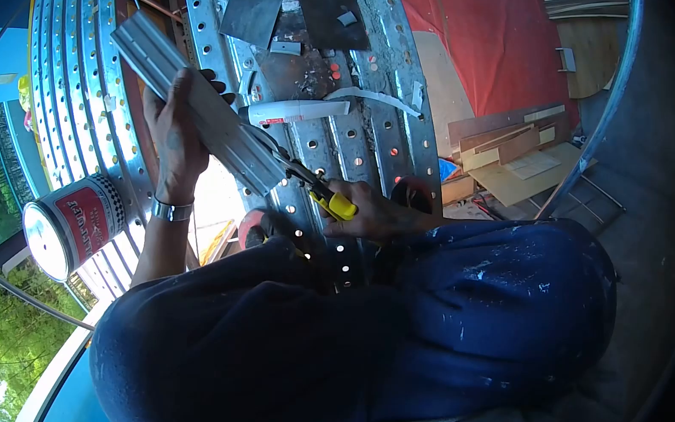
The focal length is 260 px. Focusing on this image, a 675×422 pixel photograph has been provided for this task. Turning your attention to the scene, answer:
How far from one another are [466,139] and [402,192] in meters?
3.155

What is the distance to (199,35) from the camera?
0.340 m

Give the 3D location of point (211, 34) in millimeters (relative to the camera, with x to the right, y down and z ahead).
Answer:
(-216, -311, 344)

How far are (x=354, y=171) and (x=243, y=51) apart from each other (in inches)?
11.40

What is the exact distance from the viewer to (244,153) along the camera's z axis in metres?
0.270

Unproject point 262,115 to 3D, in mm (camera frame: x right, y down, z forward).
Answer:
(-116, -149, 376)

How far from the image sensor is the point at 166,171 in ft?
0.713

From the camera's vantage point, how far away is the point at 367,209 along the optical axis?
1.056ft

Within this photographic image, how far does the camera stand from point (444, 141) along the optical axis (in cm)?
303.7

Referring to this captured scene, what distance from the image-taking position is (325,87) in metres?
0.400

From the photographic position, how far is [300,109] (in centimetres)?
38.1

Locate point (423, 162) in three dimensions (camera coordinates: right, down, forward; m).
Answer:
(0.166, -0.091, 0.476)

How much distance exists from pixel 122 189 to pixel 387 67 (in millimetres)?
588

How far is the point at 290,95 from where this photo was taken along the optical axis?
399 mm

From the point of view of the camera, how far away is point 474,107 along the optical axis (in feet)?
9.592

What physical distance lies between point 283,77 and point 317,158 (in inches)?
6.02
